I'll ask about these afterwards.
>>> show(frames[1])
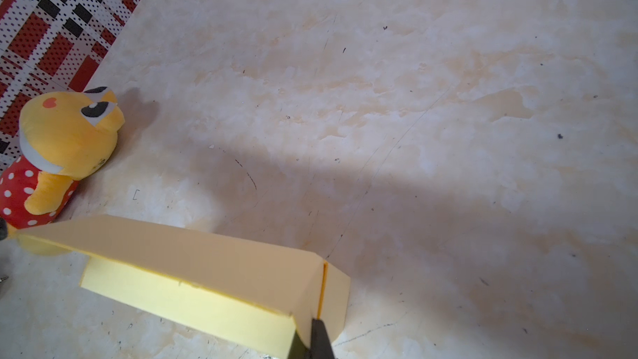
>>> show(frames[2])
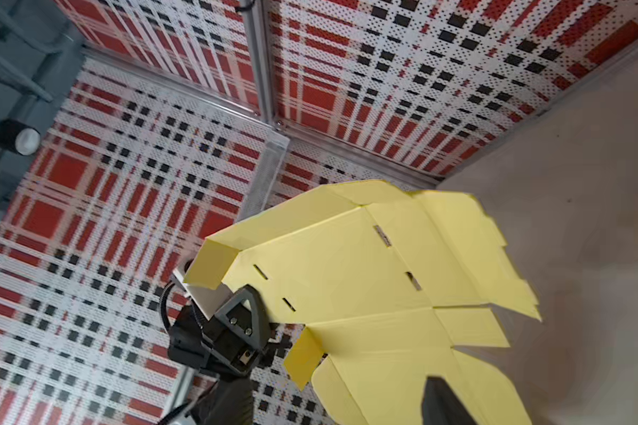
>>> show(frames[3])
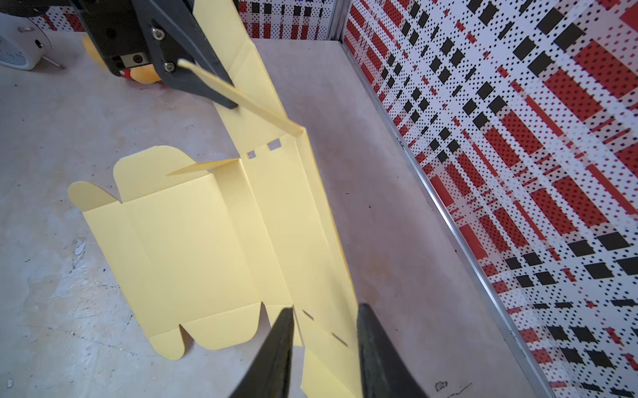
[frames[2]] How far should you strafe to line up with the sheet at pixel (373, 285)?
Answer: The side-to-side move that centers the gripper on the sheet at pixel (373, 285) is 3.5 centimetres to the right.
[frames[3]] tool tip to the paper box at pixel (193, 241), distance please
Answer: The distance separating the paper box at pixel (193, 241) from the fingertips is 17.6 centimetres.
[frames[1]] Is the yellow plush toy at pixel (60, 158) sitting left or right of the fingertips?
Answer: Horizontally, the yellow plush toy at pixel (60, 158) is offset from the gripper to the left.
